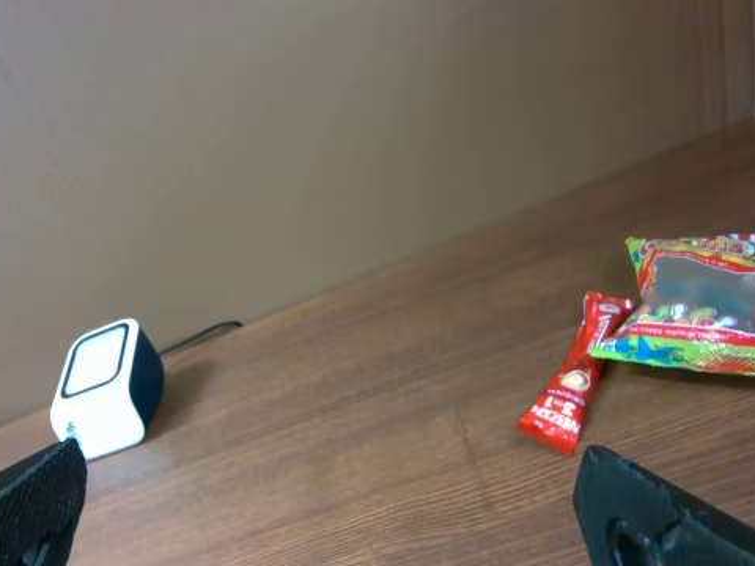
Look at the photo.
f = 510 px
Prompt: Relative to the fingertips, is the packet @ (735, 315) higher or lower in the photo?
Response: Higher.

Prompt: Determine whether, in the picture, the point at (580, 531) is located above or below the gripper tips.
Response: Below.

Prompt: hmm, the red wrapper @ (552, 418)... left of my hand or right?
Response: right

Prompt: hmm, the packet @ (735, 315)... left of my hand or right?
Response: right

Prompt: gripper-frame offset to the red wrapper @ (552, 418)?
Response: 13.8 centimeters right / 13.9 centimeters down / 18.2 centimeters forward.

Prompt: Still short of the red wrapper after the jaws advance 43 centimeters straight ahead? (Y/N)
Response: N.

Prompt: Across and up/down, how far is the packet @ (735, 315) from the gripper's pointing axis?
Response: 24.6 centimeters right / 7.5 centimeters down.

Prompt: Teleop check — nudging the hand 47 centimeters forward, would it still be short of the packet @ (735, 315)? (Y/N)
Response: N.

